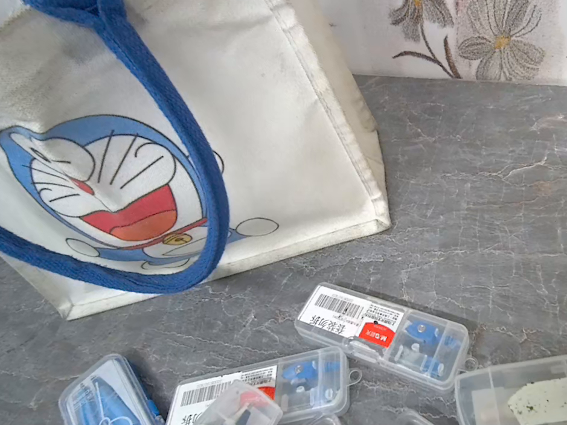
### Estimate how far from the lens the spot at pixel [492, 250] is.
The spot at pixel [492, 250] is at a depth of 11.4 in.

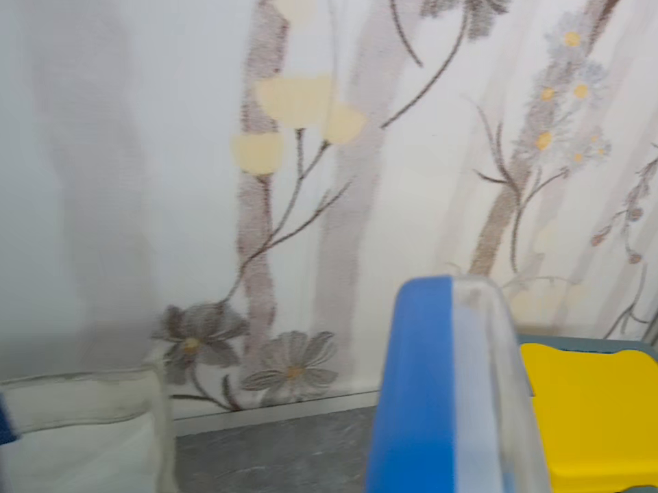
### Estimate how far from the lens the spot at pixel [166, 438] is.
The spot at pixel [166, 438] is at a depth of 9.5 in.

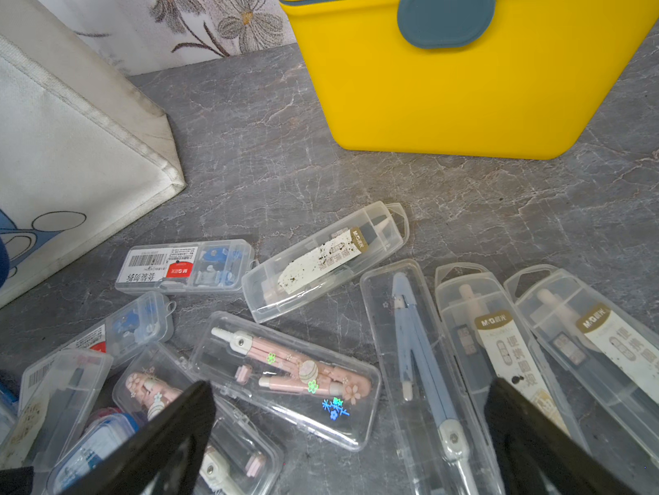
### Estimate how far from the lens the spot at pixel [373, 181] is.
The spot at pixel [373, 181] is at a depth of 9.9 in.

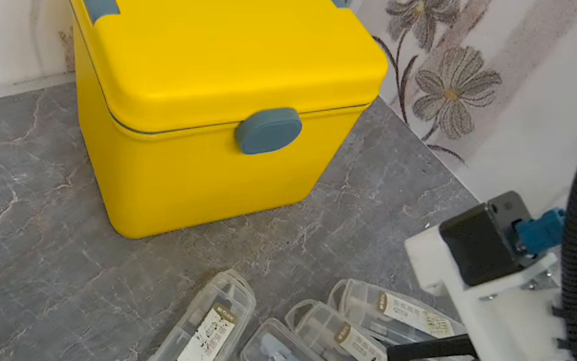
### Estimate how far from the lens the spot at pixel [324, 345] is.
The spot at pixel [324, 345] is at a depth of 14.2 in.

